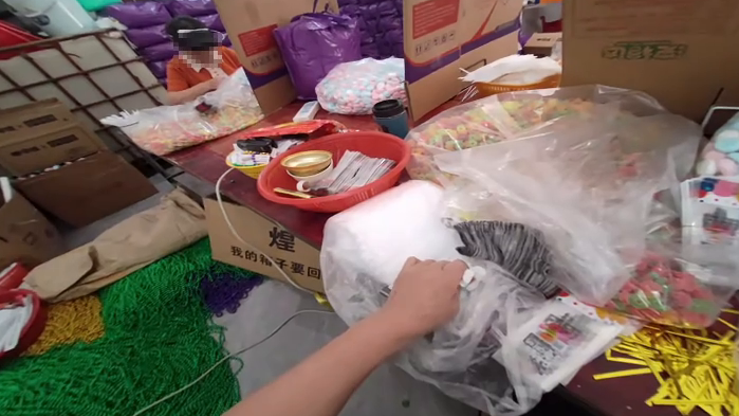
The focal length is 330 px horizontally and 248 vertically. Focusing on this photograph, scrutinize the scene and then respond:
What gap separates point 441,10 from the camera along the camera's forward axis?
67.0cm

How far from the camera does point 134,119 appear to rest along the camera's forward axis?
1.215 m

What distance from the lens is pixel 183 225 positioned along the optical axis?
4.603 feet

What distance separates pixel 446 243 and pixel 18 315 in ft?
4.755

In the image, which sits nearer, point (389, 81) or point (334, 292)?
point (334, 292)

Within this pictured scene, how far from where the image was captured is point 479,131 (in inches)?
22.95

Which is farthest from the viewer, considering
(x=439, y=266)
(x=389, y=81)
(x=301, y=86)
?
(x=301, y=86)

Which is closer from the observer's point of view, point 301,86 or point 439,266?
point 439,266

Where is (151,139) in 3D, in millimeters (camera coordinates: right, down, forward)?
(-736, -312, 1120)

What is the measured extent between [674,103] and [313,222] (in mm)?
707

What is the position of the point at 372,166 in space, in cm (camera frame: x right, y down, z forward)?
(0.6, -10.8, 63.9)

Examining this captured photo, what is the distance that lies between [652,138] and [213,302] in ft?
4.693

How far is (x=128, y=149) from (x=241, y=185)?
6.797 ft

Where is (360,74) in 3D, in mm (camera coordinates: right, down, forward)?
(-29, -543, 951)

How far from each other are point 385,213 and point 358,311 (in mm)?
177

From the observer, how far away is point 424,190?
53.3 cm

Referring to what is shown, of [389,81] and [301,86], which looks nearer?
[389,81]

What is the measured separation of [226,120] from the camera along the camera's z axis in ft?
3.854

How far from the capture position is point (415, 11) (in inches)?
24.33

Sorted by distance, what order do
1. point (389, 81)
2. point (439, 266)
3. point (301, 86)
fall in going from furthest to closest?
point (301, 86) → point (389, 81) → point (439, 266)

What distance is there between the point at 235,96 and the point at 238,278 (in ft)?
2.959

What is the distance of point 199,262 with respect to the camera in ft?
4.356

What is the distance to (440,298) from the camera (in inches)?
14.50
